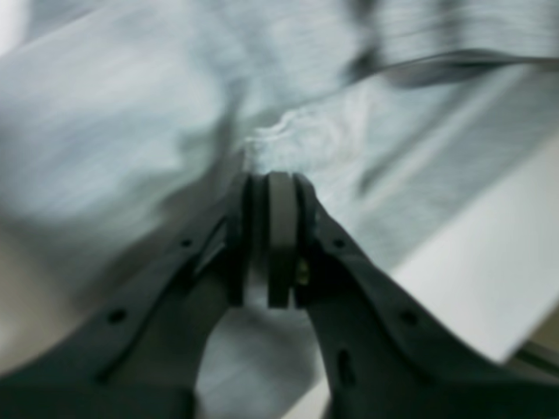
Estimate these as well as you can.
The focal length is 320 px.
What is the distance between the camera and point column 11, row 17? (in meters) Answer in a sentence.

Point column 11, row 17 sits about 0.133 metres away.

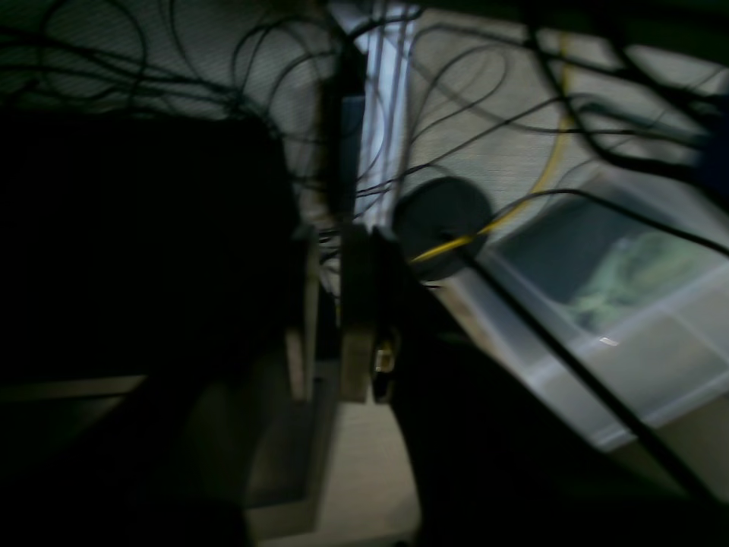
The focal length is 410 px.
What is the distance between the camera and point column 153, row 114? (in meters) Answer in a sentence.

Point column 153, row 114 sits about 0.547 metres away.

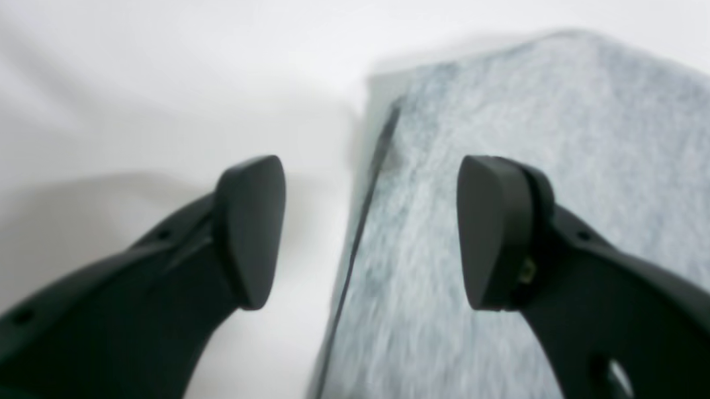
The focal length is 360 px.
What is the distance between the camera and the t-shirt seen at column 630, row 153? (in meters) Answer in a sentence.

The t-shirt seen at column 630, row 153 sits about 0.153 metres away.

